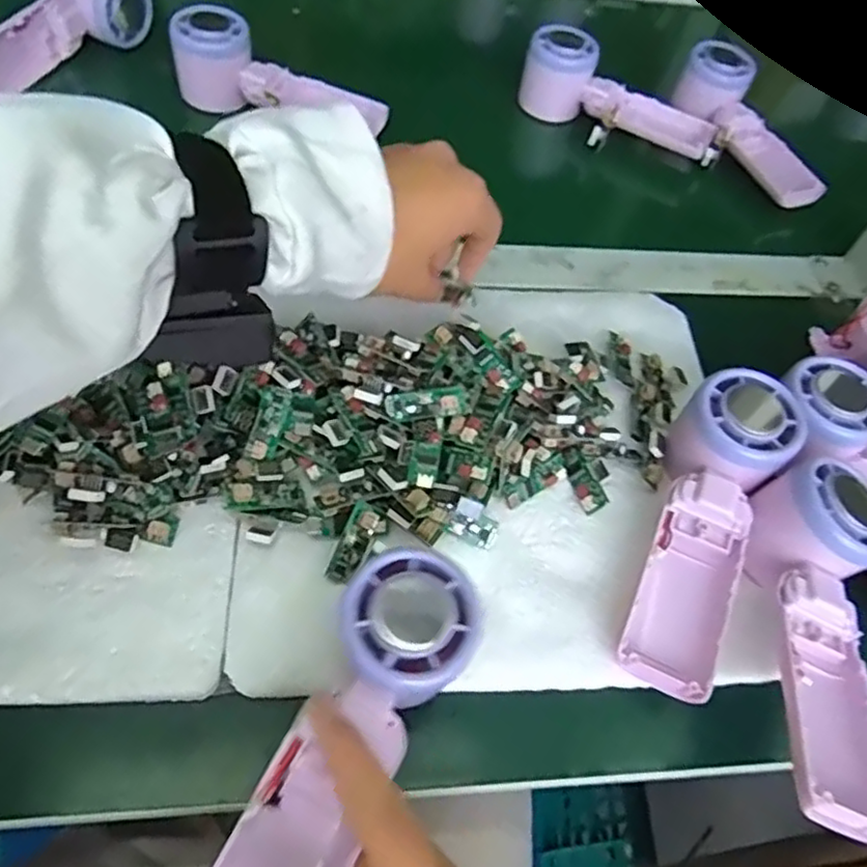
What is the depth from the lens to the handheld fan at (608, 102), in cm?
55.0
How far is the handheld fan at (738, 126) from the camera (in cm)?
54.4
